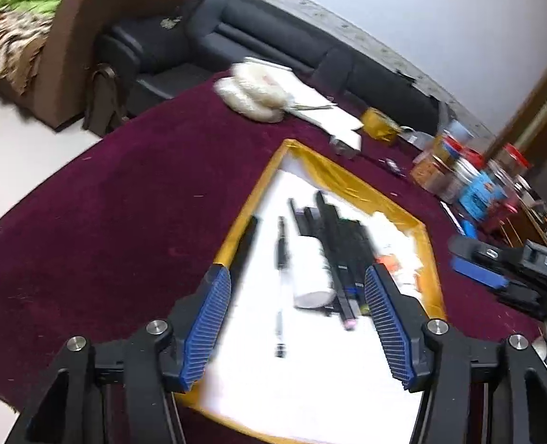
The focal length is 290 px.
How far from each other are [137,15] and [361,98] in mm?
1295

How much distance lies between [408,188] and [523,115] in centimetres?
158.3

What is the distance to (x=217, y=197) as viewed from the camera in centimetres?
28.4

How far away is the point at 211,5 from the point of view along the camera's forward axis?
1.259m

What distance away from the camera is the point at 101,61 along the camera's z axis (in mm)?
1009

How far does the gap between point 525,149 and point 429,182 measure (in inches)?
51.84

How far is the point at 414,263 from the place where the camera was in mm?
329

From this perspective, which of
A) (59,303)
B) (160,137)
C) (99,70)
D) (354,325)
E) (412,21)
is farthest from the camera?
(412,21)

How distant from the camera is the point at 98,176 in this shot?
0.731 feet

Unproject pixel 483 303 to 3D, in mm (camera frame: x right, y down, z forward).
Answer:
(362, 155, 404)

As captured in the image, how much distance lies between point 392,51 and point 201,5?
1184 mm

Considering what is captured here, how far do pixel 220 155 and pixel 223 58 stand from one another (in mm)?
1241

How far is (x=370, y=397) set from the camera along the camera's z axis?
20.4 centimetres

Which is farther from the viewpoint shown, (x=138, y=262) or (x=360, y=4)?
(x=360, y=4)

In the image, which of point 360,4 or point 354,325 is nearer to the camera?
point 354,325

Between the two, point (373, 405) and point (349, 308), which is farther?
point (349, 308)

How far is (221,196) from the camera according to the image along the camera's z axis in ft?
0.947

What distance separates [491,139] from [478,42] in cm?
74.0

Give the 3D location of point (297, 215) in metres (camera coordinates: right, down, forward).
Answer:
(0.026, -0.007, 0.316)

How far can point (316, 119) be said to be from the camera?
560 mm

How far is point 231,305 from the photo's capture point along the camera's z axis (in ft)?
0.699

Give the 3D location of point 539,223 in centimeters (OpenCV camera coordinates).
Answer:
(127.6, 4.7, 98.1)

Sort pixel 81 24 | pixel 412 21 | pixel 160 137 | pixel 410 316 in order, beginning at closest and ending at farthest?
pixel 410 316, pixel 160 137, pixel 81 24, pixel 412 21
